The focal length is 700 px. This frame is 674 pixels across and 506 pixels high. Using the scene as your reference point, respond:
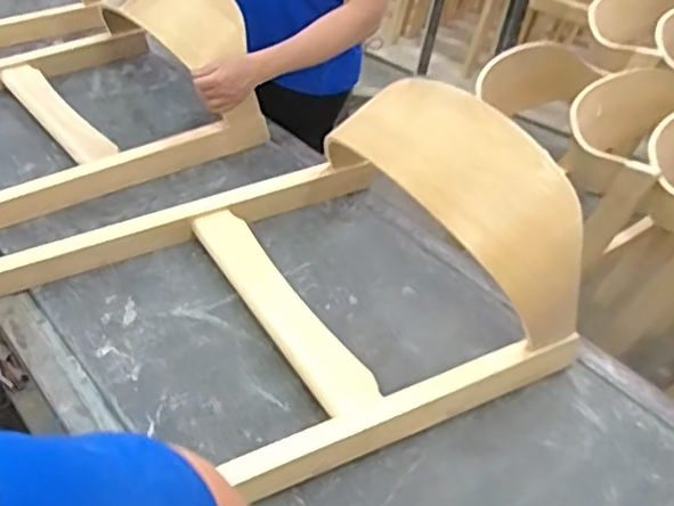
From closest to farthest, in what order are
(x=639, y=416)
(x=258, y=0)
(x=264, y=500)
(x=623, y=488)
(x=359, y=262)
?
(x=264, y=500)
(x=623, y=488)
(x=639, y=416)
(x=359, y=262)
(x=258, y=0)

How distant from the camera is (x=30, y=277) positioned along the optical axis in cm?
103.2

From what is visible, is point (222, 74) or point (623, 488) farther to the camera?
point (222, 74)

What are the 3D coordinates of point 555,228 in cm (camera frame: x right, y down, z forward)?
(28.5, -3.2, 99.3)

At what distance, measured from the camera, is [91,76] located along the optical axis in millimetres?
1596

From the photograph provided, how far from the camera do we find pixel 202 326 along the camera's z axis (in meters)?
1.030

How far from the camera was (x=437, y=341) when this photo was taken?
1053mm

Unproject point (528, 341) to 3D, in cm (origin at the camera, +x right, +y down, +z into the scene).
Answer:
(25.2, 12.0, 99.5)

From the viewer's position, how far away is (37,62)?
62.14 inches

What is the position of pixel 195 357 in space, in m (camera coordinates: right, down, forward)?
(-0.203, 0.149, 0.983)

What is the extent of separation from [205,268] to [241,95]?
15.26 inches

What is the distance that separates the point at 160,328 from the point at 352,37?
672mm

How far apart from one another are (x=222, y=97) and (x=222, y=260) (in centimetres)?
35.2

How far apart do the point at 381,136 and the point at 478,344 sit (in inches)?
13.62

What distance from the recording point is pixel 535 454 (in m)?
0.924

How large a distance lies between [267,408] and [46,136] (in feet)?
2.759

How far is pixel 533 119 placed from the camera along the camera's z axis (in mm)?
2612

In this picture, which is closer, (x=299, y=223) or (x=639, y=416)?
(x=639, y=416)

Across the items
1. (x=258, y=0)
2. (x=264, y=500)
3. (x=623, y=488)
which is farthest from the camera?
(x=258, y=0)

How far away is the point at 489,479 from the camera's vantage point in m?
0.884

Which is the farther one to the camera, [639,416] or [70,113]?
[70,113]

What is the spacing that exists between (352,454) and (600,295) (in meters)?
1.615

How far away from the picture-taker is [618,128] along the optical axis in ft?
6.082
